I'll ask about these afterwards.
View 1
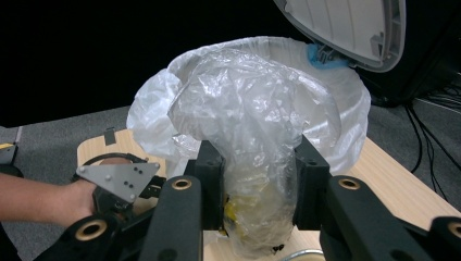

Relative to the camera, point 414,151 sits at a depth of 1.36 metres.
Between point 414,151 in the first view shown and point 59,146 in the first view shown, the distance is 2.03 metres.
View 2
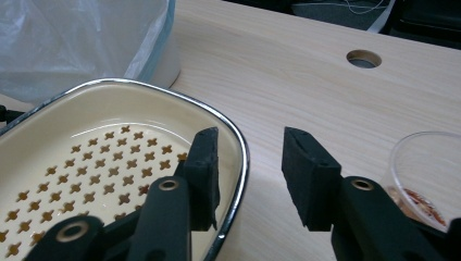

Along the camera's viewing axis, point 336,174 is 0.07 metres out.
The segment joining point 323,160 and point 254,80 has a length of 0.28 metres.
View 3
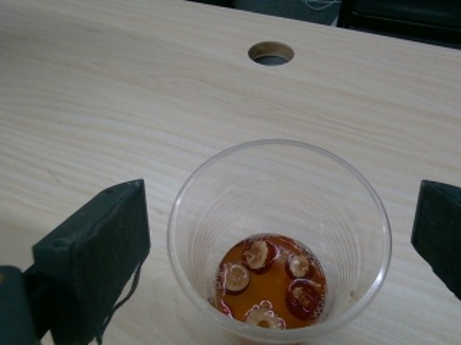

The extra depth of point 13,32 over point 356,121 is 0.12 metres.
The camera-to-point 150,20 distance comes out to 0.39 metres.
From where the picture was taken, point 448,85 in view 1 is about 1.81 metres away.
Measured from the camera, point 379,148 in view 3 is 0.24 metres away.
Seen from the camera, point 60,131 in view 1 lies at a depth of 1.39 metres.
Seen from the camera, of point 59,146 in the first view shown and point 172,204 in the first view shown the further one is point 59,146 in the first view shown.
